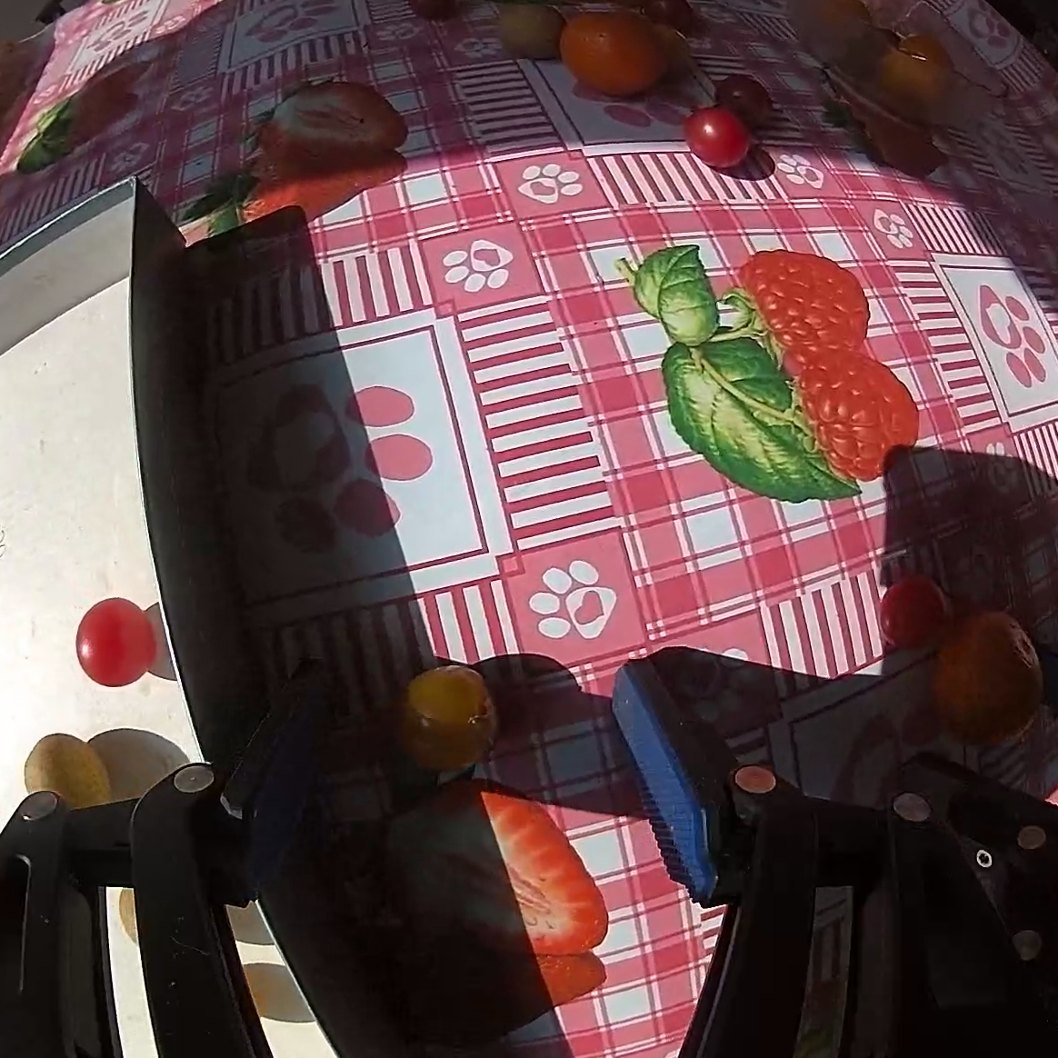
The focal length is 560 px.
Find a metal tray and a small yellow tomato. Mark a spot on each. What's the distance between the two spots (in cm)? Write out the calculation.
Metal tray: pixel (14, 295), depth ≈ 12.7 cm
Small yellow tomato: pixel (446, 715), depth ≈ 10.7 cm
Gap across the image ≈ 18.4 cm
Depth gap = 12.7 - 10.7 = 2.0 cm
Distance = √(gap across the image² + depth gap²) = √(18.4² + 2.0²) = 18.5 cm
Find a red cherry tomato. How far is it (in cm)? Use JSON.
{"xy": [716, 136], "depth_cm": 13.5}
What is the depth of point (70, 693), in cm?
12.4
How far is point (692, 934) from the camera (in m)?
0.109
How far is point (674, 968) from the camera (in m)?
0.107
